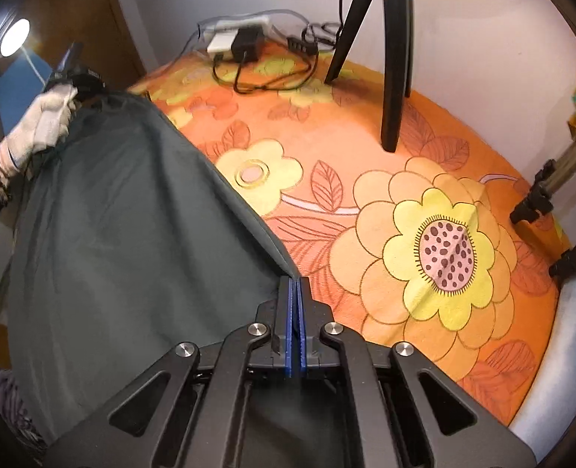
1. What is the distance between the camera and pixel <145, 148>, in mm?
About 196 mm
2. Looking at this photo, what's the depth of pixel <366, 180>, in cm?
About 16.2 cm
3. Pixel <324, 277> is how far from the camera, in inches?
About 5.3 in
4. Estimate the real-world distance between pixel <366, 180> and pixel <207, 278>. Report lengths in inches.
About 5.1 in
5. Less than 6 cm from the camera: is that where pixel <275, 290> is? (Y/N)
N
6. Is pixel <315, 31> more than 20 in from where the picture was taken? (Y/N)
N
